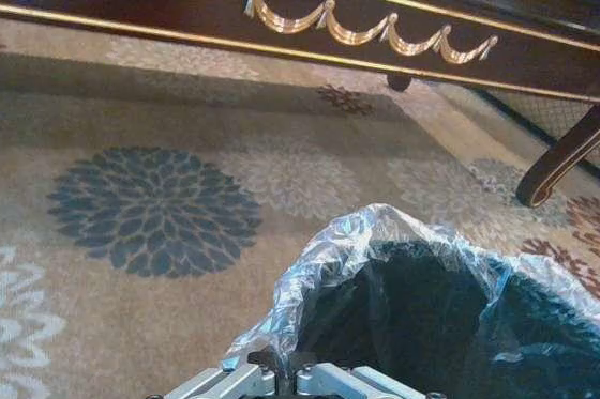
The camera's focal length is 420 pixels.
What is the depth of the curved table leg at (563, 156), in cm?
108.0
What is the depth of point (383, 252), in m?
0.250
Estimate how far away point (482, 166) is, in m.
1.314
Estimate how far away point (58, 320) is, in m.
0.559
